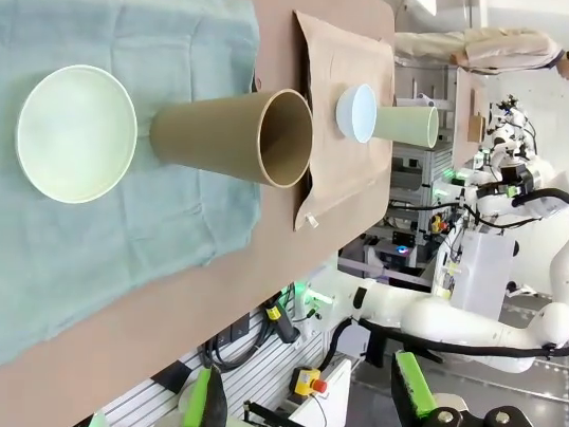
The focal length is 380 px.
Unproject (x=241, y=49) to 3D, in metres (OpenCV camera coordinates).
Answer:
(-0.057, -0.220, 0.480)

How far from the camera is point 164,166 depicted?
0.432 m

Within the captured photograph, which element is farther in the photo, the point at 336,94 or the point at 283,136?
the point at 336,94

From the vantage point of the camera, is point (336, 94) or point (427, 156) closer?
point (336, 94)

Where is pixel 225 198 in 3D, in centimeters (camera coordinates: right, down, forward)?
(-8.0, -2.1, 51.9)

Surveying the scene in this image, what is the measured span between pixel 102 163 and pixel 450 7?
449.8 cm

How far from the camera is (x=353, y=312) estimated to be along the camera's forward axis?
1026mm

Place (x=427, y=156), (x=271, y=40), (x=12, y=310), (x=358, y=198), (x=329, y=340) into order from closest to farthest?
(x=12, y=310)
(x=271, y=40)
(x=358, y=198)
(x=329, y=340)
(x=427, y=156)

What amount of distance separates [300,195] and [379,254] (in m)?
2.912

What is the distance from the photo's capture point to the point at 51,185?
29.5 cm

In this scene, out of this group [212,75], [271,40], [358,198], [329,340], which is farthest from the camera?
[329,340]

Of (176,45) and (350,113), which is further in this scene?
(350,113)

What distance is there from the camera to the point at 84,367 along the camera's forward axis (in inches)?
14.38

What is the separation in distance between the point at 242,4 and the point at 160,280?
389 millimetres

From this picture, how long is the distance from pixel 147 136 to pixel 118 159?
0.251 feet

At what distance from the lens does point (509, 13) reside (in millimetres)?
3494

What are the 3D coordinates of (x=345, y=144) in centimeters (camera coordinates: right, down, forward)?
(12.8, -14.7, 79.4)

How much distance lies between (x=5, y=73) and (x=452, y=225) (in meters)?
3.190

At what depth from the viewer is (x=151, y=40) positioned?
1.228 feet

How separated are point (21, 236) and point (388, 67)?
0.892 m

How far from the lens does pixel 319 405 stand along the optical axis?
3.827ft

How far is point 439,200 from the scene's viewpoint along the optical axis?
2671 mm

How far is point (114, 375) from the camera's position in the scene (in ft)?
1.334
